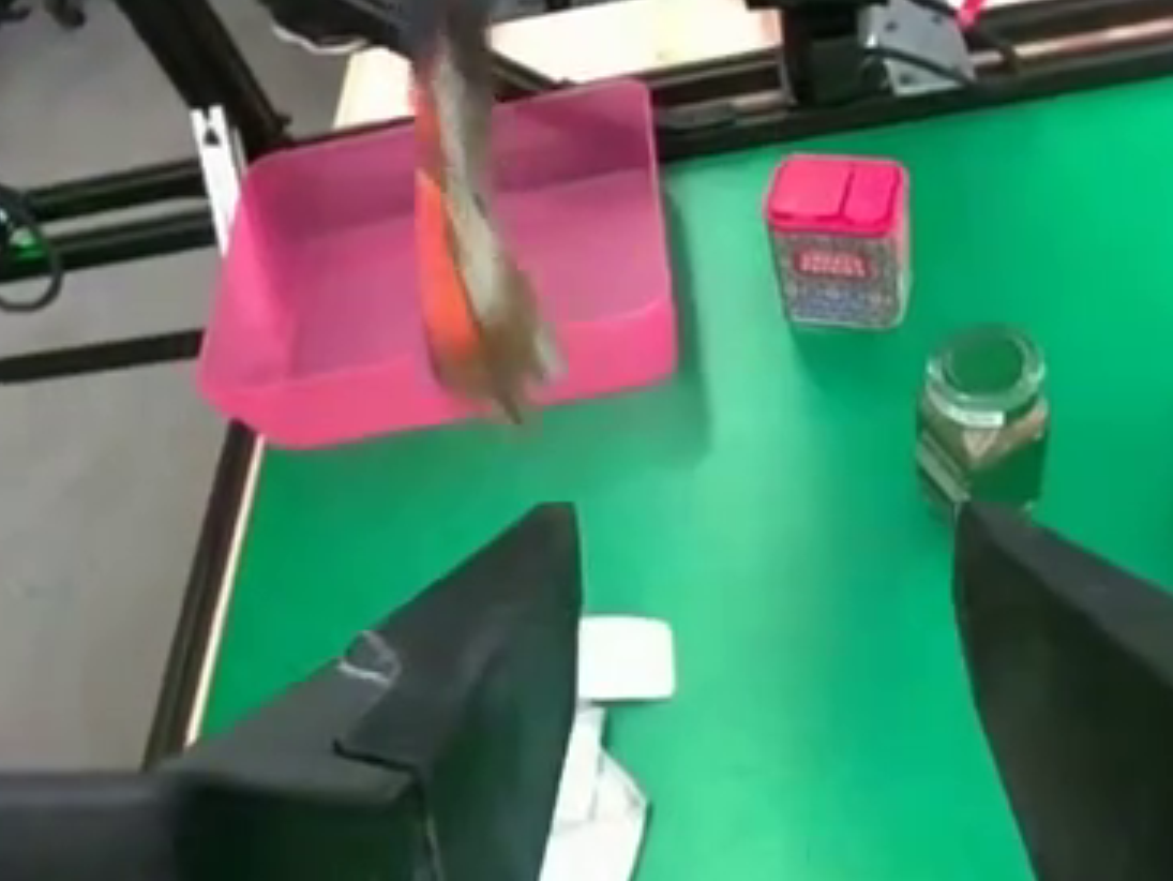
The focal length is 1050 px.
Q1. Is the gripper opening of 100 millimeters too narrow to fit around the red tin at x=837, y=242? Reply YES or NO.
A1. NO

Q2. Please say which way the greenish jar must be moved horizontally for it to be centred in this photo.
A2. Left

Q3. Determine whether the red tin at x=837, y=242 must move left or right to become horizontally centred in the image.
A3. Left

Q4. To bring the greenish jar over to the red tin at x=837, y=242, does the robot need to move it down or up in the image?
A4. Up

